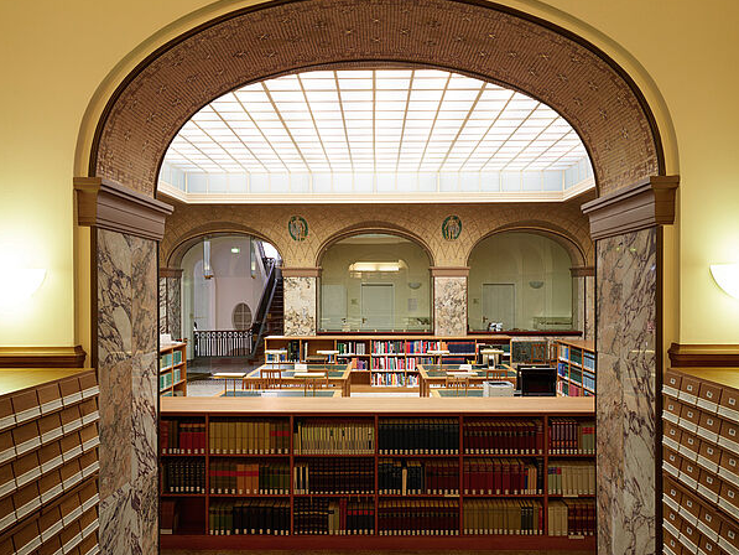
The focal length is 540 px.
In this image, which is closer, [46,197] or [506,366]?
[46,197]

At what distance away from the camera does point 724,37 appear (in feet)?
9.95

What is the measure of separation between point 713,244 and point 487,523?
10.2ft

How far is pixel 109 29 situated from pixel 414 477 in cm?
406

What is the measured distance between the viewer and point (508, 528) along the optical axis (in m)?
4.79

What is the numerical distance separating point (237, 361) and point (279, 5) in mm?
15634

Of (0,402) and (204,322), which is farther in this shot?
(204,322)

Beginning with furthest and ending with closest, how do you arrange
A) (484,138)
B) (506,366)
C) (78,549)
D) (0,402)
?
1. (506,366)
2. (484,138)
3. (78,549)
4. (0,402)

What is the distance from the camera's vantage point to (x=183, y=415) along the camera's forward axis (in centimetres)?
489

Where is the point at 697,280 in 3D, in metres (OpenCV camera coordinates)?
(1.84, 0.02, 3.00)

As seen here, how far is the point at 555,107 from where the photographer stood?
3.91m

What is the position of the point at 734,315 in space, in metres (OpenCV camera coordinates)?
(2.05, 0.21, 2.99)

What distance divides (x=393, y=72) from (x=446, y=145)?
3.58 meters

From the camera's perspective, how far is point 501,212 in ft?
42.1

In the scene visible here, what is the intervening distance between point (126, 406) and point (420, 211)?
9.96 m

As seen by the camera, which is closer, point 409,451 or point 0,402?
point 0,402

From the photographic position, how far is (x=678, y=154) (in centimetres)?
303

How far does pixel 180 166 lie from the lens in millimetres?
11436

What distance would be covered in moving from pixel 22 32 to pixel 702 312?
4.16 m

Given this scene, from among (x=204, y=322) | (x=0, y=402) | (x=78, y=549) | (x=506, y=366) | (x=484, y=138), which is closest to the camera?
(x=0, y=402)

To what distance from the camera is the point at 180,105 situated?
3807 millimetres

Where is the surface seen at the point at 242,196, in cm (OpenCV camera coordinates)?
(-279, -177, 1198)

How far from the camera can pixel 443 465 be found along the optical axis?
4804 millimetres
